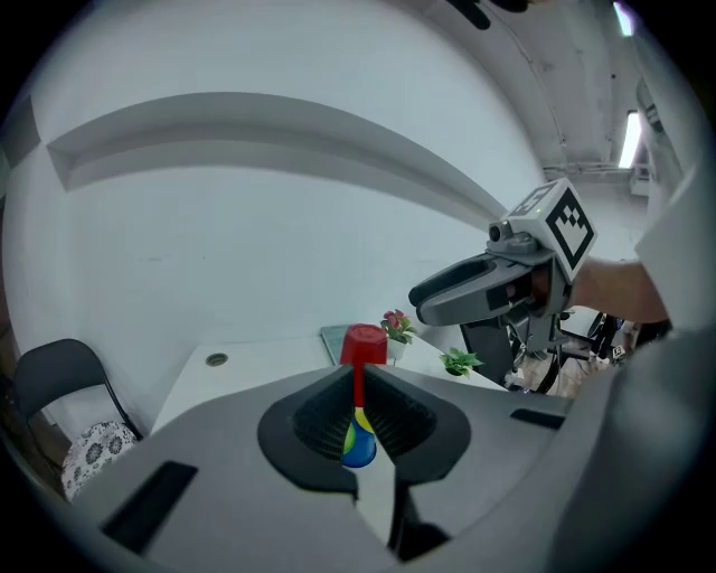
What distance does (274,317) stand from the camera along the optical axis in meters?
0.532

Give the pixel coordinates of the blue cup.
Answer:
(359, 444)

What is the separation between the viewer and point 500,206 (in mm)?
840

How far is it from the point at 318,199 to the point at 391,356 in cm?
54.6

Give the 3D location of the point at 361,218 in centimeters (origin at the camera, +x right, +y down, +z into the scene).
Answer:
(1.8, -24.6, 60.1)

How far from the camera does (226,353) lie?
0.422 m

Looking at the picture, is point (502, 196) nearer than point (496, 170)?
No

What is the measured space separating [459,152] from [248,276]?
0.968m

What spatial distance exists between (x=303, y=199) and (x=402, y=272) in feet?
1.629

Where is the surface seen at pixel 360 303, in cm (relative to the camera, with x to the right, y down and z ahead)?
(1.5, 7.6, 67.3)

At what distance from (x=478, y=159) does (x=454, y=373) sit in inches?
38.95

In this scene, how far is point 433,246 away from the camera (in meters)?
0.801

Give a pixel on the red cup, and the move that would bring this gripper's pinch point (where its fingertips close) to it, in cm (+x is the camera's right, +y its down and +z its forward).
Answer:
(364, 345), offset (-0.1, 0.4, 4.5)

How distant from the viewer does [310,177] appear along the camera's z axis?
48.8 cm

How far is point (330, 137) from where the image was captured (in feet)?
1.502

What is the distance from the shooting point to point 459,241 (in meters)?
0.898

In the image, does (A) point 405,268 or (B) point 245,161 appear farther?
(A) point 405,268

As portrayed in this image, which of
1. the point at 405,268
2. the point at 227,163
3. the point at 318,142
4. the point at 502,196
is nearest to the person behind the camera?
the point at 227,163

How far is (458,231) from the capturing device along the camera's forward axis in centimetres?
87.7
